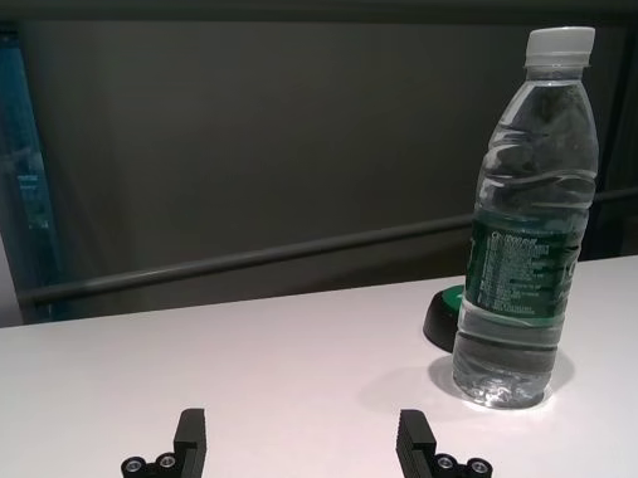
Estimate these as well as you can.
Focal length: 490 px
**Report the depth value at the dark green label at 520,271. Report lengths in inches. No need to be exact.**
11 inches

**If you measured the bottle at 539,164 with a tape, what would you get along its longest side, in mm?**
218 millimeters

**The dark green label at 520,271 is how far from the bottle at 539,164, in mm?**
59 millimeters

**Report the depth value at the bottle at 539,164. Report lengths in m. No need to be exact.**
0.26 meters

